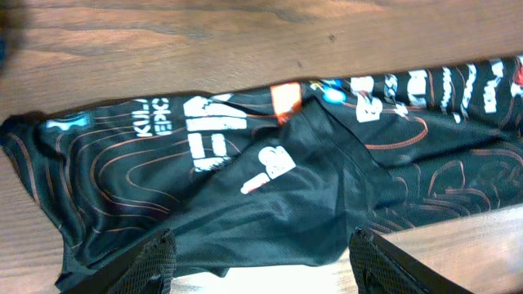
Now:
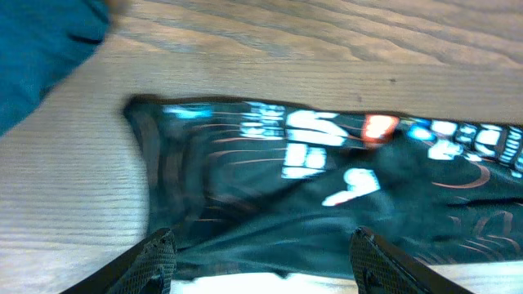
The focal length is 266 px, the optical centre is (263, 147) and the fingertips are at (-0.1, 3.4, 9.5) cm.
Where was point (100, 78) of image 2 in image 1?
[17, 98]
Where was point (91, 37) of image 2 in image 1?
out of view
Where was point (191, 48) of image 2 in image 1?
[107, 48]
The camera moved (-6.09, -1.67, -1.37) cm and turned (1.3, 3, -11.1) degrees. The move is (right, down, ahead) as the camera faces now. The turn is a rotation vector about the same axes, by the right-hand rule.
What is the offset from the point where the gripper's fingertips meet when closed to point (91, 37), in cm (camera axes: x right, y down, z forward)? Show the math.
In image 1: out of view, so can't triangulate
Depth: about 17.4 cm
Right of the camera: about -11.4 cm
Down from the camera: about -7.3 cm
From the fingertips = (right, down, depth) - fingertips = (-11.4, -7.3, 17.4) - (-0.1, 3.4, 9.5) = (-11.3, -10.7, 7.9) cm
Between the fingers? no
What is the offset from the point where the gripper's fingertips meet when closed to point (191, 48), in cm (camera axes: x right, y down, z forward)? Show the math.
In image 1: (107, 48)
Lens distortion: small
With the camera's turn undone = (107, 48) rotated by (-1.3, -3, 11.1) degrees = (112, 22)
Disparity in x = 112 - 191 = -79 px
Pixels from centre = 112 - 263 = -151 px
Depth = (focal length * move right - pixels from centre * move ahead) / disparity = (266 * (-6.09) - (-151) * (-1.37)) / (-79) = (-1619.94 - 206.87) / (-79) = -1826.81 / (-79) = 23.1 cm
Right of the camera = (x - centre x) * depth / focal length = (191 - 263) * 23.1 / 266 = -6.3 cm
Down from the camera = (y - centre y) * depth / focal length = (48 - 147) * 23.1 / 266 = -8.6 cm
From the fingertips = (right, down, depth) - fingertips = (-6.3, -8.6, 23.1) - (-0.1, 3.4, 9.5) = (-6.2, -12.0, 13.6) cm
Between the fingers? no
